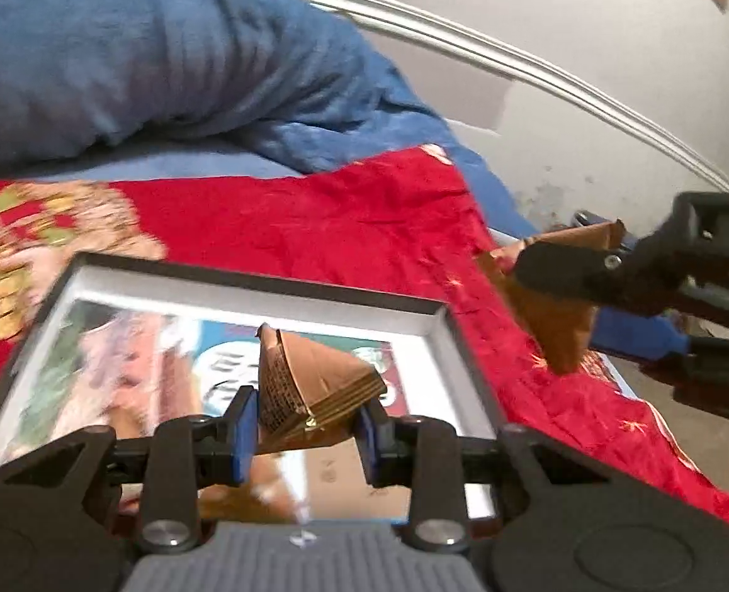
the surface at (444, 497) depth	72 mm
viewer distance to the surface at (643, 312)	120 mm
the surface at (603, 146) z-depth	1433 mm
